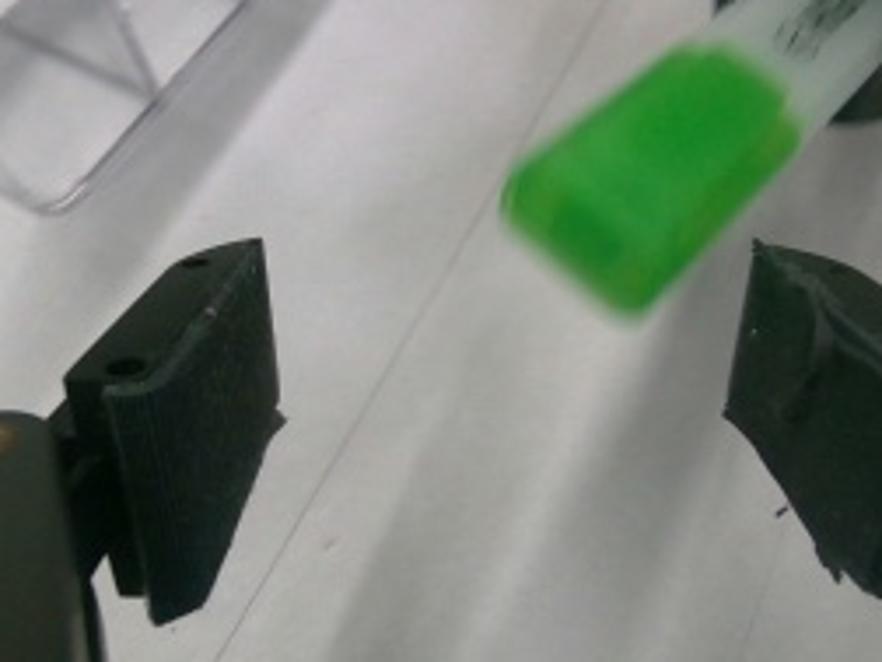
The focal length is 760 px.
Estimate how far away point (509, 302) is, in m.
0.181
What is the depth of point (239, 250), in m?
0.104
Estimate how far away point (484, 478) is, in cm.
16.5
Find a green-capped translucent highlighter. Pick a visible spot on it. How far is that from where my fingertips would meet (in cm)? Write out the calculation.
Where the fingertips would meet: at (488, 335), depth: about 10.8 cm
Green-capped translucent highlighter: at (621, 197), depth: about 9.8 cm
Forward = object depth - fingertip depth = 9.8 - 10.8 = -1.0 cm
Right of the fingertips: about 1.7 cm
Down from the fingertips: about -1.7 cm
Distance = sqrt(forward^2 + right^2 + down^2) = sqrt((-1.0)^2 + 1.7^2 + (-1.7)^2) = 2.6 cm
